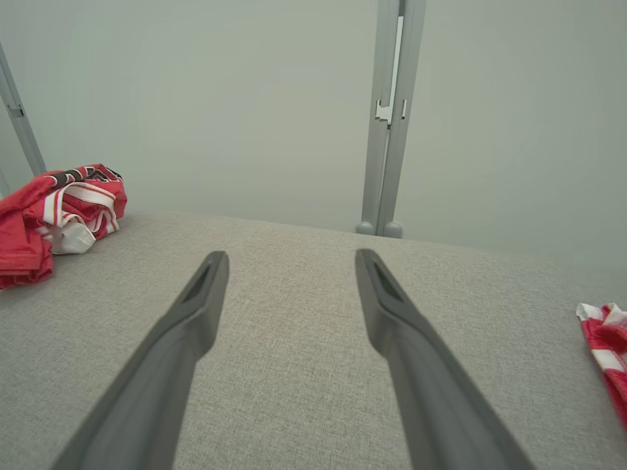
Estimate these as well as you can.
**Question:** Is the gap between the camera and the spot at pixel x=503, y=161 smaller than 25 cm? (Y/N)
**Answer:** N

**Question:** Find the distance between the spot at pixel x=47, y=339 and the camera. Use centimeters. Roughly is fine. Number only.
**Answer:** 24

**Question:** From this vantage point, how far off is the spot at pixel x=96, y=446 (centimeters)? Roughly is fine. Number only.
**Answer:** 5

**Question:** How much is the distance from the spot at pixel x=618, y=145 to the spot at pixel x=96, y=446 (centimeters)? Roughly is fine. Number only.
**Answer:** 71

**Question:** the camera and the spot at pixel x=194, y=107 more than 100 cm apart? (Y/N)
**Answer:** N

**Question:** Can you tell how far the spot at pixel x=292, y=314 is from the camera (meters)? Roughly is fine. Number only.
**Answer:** 0.27

